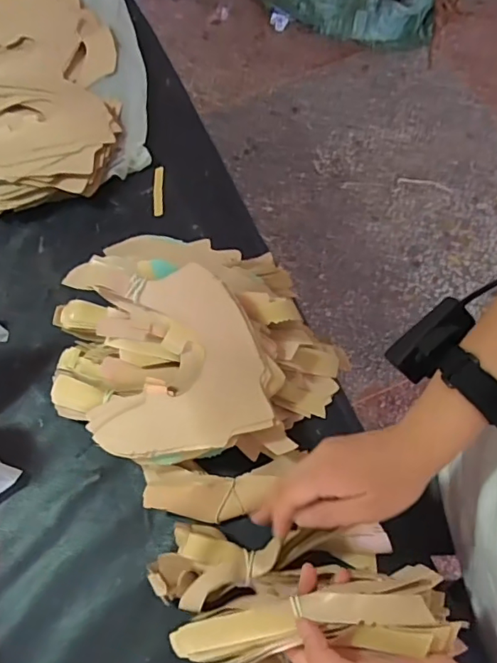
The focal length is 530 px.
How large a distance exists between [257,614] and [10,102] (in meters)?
0.67

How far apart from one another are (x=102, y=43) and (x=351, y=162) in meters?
1.04

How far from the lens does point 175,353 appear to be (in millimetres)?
471

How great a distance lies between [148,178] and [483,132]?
1.36 meters

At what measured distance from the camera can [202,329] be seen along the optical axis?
467 millimetres

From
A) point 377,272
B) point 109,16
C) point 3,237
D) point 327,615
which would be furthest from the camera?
point 377,272

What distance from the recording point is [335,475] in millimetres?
378

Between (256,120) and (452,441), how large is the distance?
1587mm

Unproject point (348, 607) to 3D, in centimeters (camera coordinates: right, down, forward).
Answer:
(6.9, 19.1, 35.3)

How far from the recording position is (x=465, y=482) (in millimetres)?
468

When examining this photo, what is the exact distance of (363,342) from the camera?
4.496 ft

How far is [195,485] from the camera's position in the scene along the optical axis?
0.46 meters

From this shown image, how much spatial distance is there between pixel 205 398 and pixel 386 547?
0.20 m

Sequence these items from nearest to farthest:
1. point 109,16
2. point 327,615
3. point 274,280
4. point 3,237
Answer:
point 327,615 → point 274,280 → point 3,237 → point 109,16

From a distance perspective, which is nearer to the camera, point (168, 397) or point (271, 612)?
point (271, 612)

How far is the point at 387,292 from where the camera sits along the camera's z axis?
1.45m

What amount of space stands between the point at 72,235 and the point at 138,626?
1.426 feet

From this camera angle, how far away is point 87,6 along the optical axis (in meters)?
0.81

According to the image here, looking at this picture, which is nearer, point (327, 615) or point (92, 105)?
point (327, 615)

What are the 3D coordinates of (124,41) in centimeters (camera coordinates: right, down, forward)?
(-17.4, -40.3, 76.6)

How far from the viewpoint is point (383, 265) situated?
4.914 ft

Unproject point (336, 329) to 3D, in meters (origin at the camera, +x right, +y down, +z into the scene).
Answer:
(0.232, -0.004, 1.402)

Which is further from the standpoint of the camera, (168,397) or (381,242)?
(381,242)
